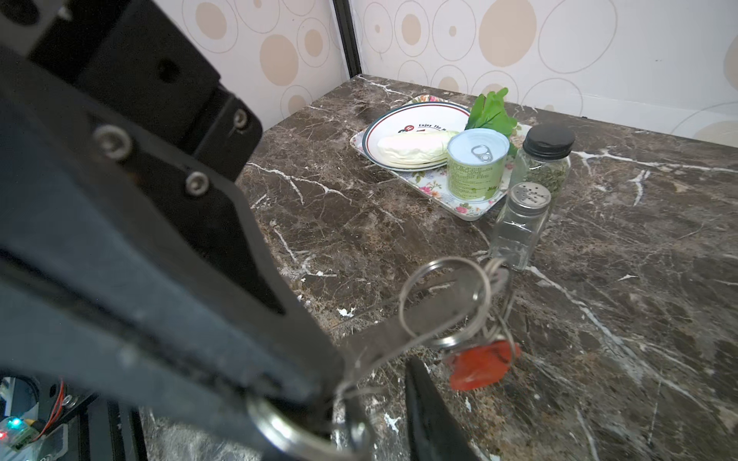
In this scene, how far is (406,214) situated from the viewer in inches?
14.73

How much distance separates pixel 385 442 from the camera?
21.7 centimetres

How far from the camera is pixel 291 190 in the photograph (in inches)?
18.34

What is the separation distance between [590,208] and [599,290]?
0.11 m

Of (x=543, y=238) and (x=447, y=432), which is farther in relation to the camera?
(x=543, y=238)

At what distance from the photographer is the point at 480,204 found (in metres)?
0.35

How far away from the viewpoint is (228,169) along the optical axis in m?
0.10

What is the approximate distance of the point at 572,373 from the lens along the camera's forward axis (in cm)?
22.1

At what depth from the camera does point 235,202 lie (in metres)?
0.08

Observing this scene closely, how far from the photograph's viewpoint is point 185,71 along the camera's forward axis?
0.256 feet

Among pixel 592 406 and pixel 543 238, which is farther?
pixel 543 238

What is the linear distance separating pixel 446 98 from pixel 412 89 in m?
0.10

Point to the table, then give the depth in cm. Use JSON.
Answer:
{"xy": [599, 279], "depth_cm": 26.5}

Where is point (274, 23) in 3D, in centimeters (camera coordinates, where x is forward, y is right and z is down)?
(61.9, -22.8, -46.0)

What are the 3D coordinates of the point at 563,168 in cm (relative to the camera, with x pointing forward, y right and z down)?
(26.0, 19.7, -5.6)

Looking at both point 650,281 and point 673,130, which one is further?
point 673,130

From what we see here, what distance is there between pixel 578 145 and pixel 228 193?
49.1 cm

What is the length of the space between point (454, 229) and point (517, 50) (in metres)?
0.38

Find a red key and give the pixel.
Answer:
(483, 365)
